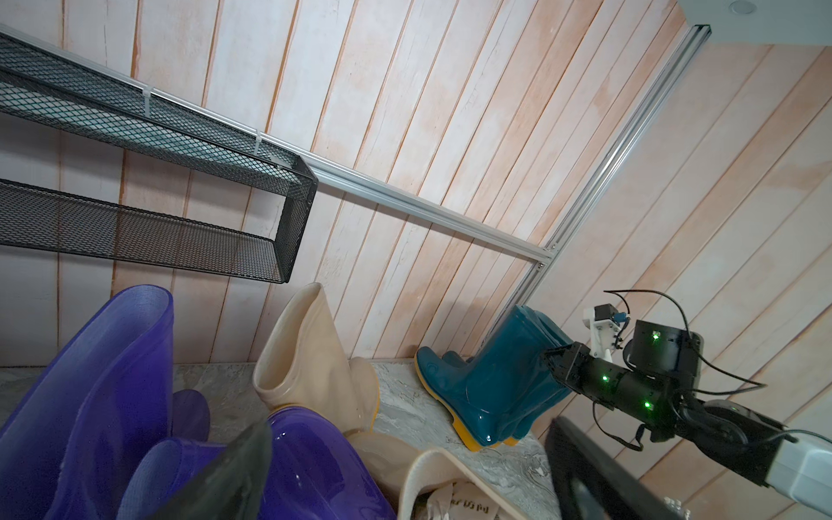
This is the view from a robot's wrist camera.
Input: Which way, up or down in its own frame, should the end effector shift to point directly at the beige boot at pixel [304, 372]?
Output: Down.
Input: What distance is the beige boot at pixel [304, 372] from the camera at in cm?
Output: 30.7 centimeters.
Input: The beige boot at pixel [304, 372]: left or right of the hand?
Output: Left.
